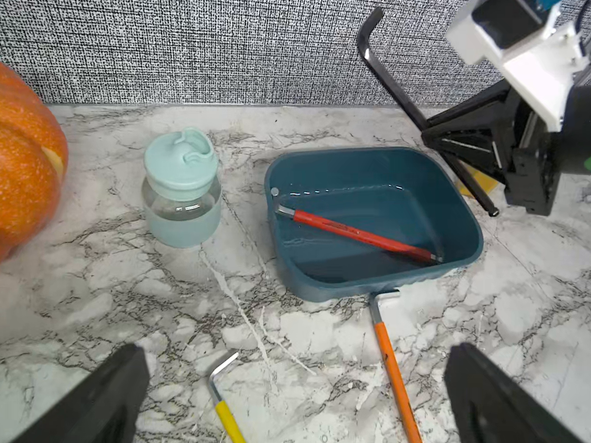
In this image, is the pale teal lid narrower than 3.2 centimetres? No
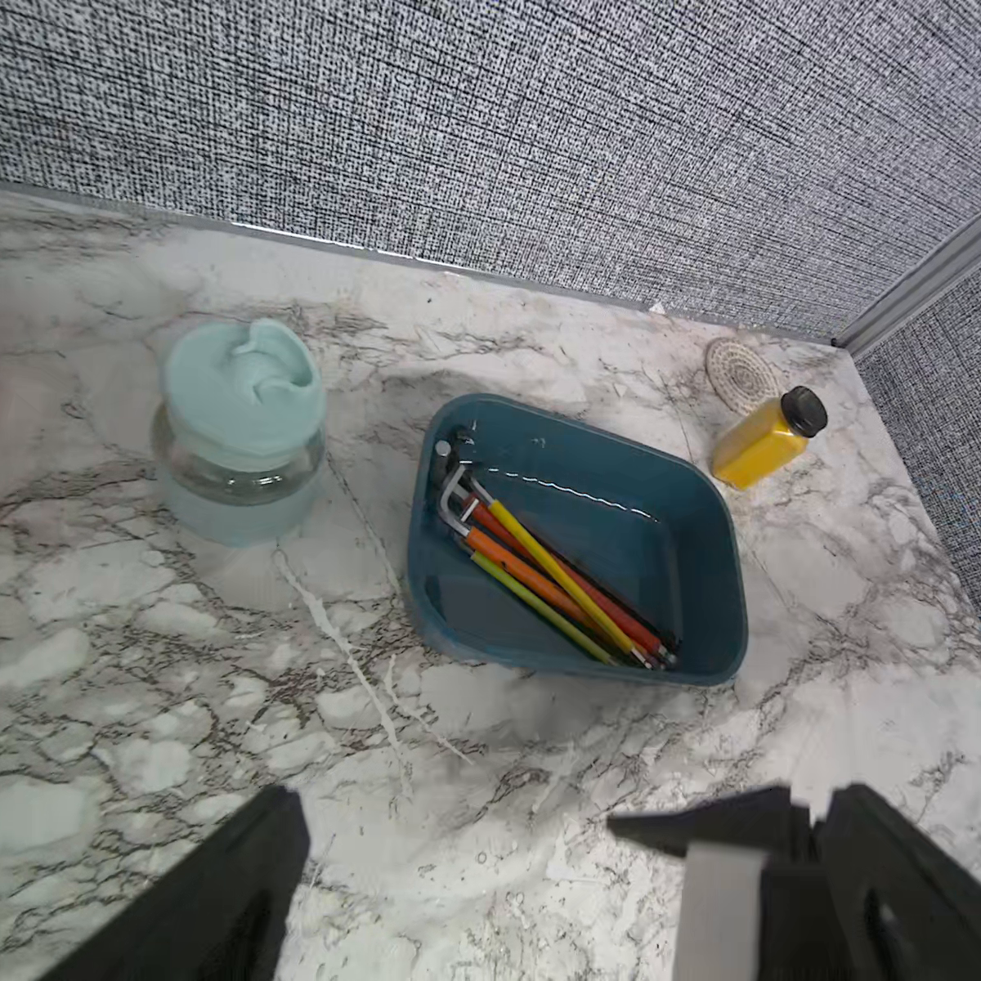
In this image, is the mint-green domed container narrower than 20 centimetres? Yes
